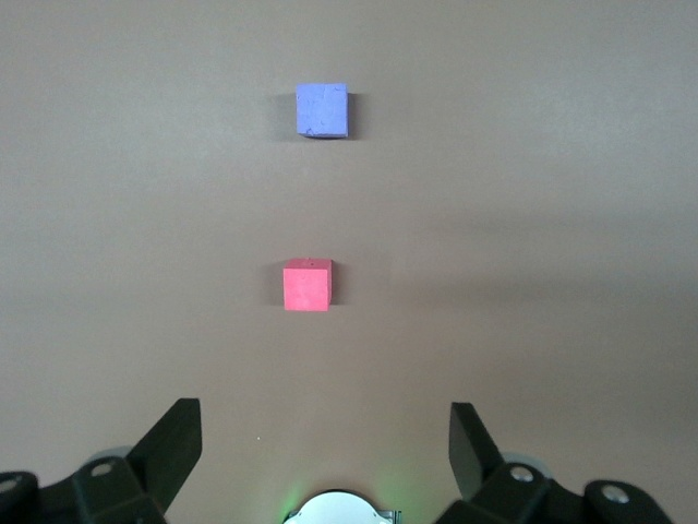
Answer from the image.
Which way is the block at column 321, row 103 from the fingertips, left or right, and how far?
Probably 2.9 centimeters to the left.
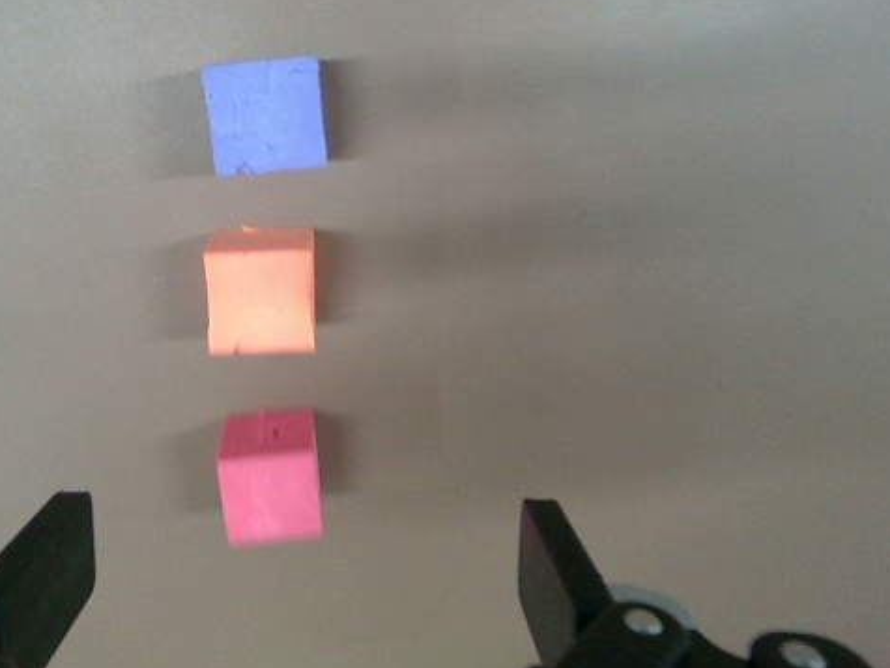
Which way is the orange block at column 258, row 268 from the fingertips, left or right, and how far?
Probably 4.4 centimeters to the left.
